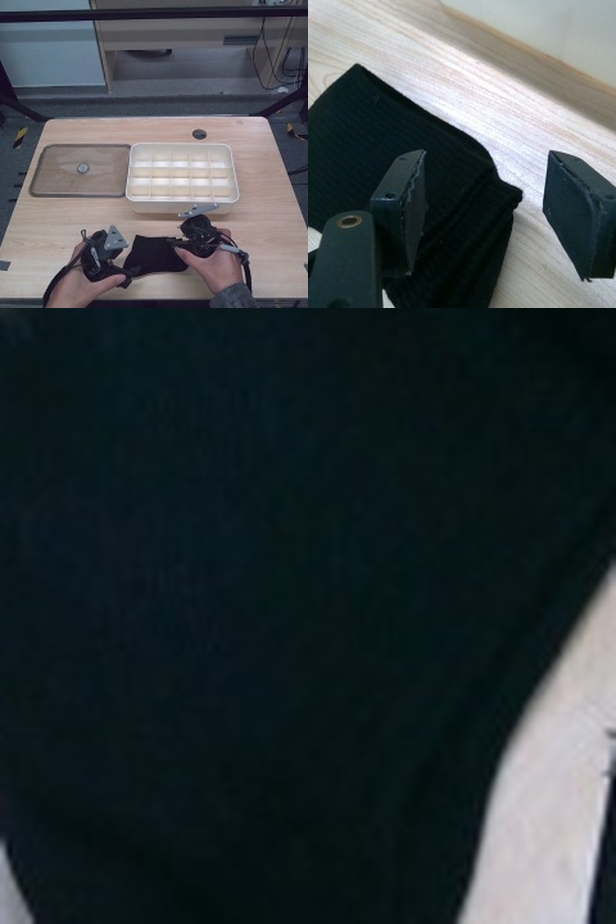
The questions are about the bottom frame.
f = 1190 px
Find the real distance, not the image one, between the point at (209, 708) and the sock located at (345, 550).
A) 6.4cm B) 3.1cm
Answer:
B
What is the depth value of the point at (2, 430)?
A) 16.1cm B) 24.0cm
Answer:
A
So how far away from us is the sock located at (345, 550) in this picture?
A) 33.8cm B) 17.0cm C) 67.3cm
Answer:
B
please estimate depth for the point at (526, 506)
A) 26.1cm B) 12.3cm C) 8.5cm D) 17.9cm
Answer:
D
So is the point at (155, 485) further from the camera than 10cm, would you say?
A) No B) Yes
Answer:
B
